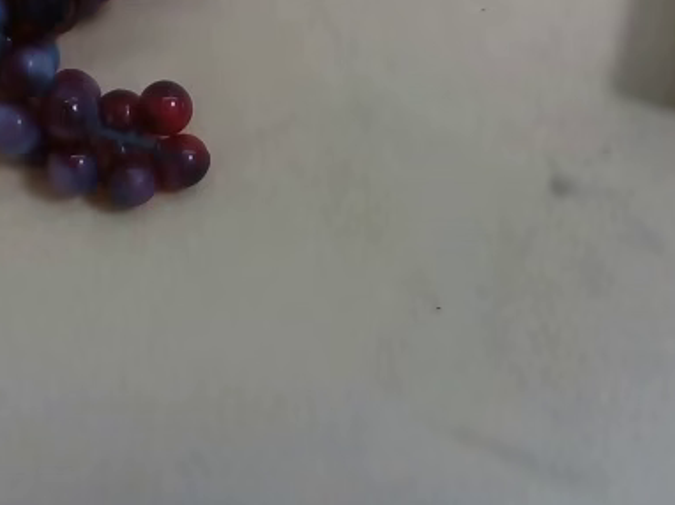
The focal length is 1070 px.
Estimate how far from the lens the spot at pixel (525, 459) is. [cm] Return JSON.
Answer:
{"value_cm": 34.8}
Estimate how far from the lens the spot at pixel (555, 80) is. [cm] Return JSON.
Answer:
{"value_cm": 40.2}
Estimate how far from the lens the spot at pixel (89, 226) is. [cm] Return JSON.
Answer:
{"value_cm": 36.4}
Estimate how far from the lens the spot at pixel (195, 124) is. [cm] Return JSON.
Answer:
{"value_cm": 38.2}
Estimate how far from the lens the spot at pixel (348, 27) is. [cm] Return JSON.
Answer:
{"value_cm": 40.2}
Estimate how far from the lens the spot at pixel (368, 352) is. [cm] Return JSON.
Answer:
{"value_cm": 35.6}
